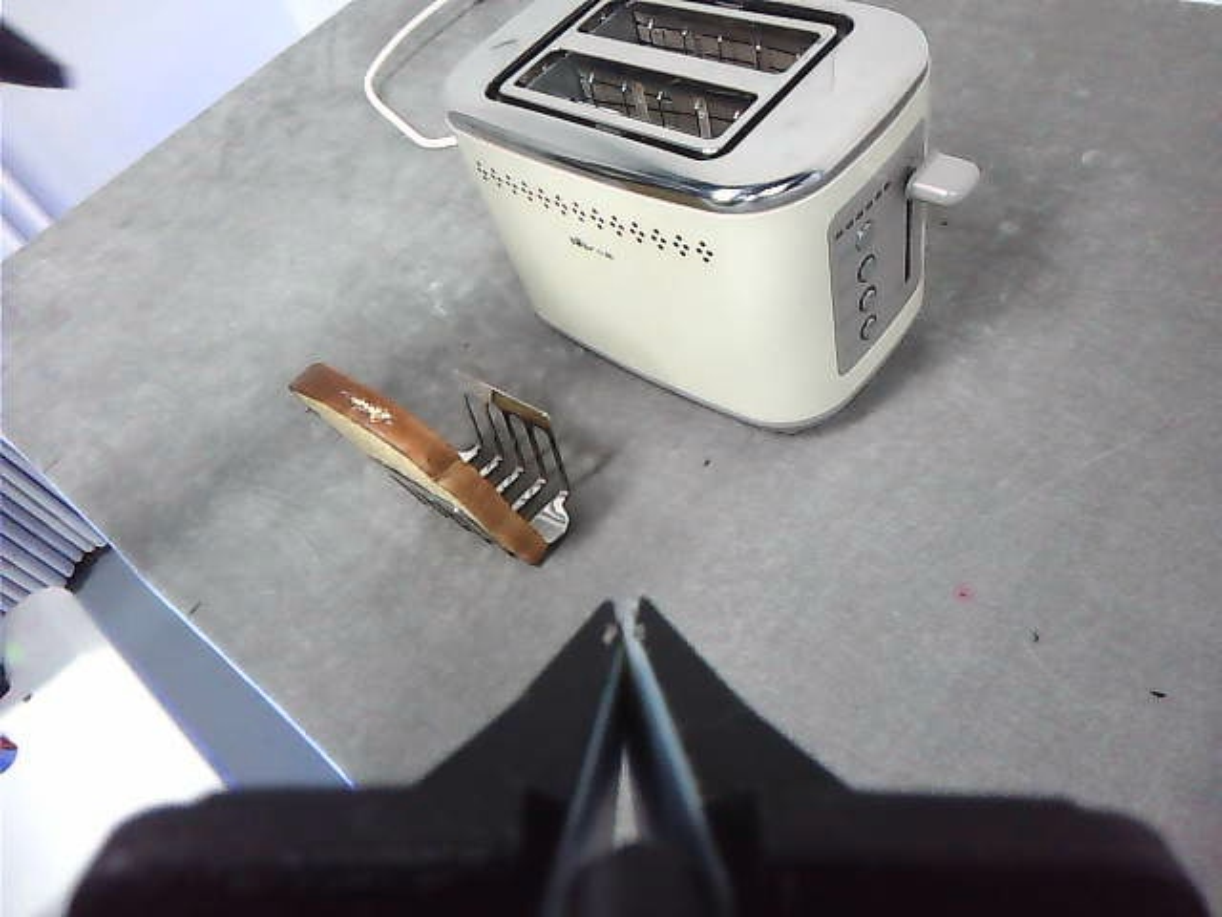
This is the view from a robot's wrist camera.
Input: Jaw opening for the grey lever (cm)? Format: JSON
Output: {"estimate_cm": 2.7}
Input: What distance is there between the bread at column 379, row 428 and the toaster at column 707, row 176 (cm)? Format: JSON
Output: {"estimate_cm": 17.9}
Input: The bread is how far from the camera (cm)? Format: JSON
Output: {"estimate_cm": 37.5}
